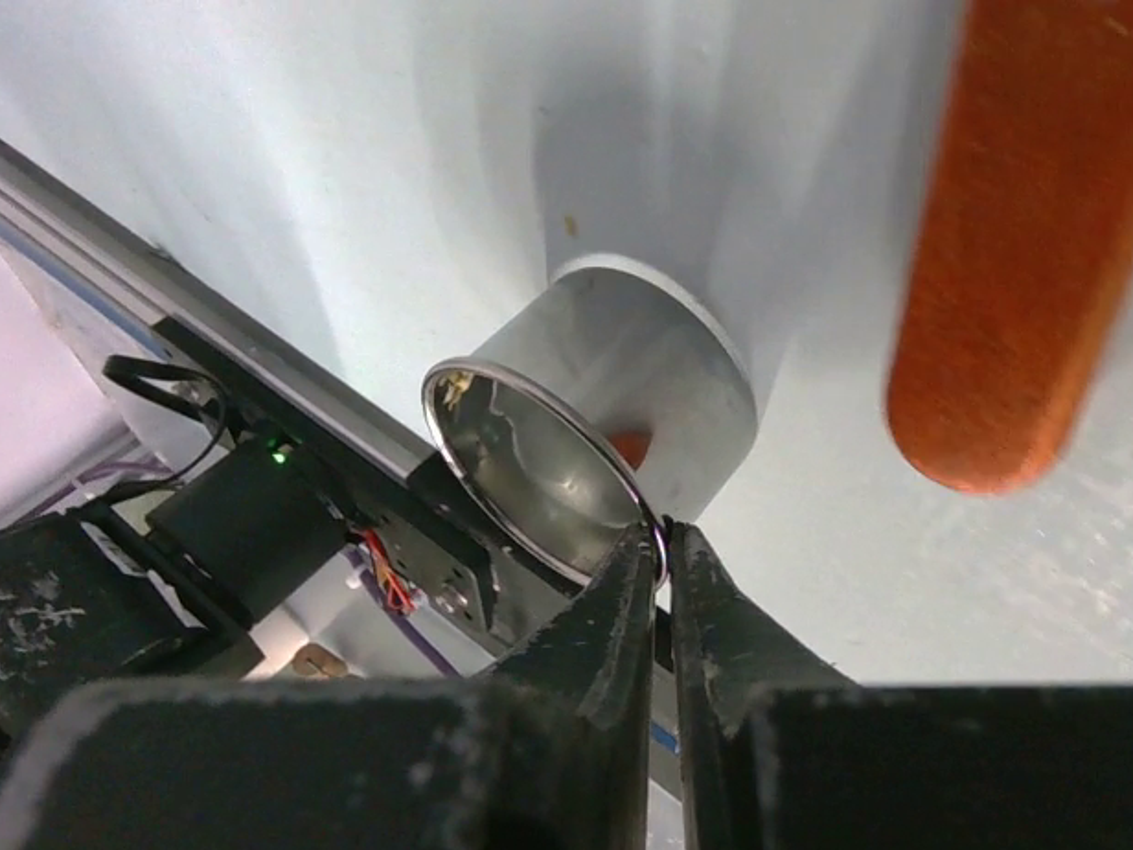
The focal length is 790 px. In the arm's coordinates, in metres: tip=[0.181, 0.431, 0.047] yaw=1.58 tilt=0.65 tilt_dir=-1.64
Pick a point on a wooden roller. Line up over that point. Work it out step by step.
Wooden roller: pixel (1086, 72)
Going straight down, the gripper lands at: (719, 476)
Error right in the picture ≈ 0.039 m
Error up in the picture ≈ 0.091 m
Picture right, in the arm's axes = (cos(yaw), sin(yaw)) = (cos(1.58), sin(1.58)) = (-0.009, 1.000)
Picture up, in the arm's axes = (-sin(yaw), cos(yaw)) = (-1.000, -0.009)
Move = error right × picture right + error up × picture up = 0.039 × (-0.009, 1.000) + 0.091 × (-1.000, -0.009) = (-0.091, 0.038) m
Target = tip + move = (0.181, 0.431) + (-0.091, 0.038) = (0.090, 0.469) m
Length of the move = √((-0.091)² + 0.038²) = 0.099 m
Lined up before moving (within 0.02 m)? 0.099 ≥ 0.02, so no
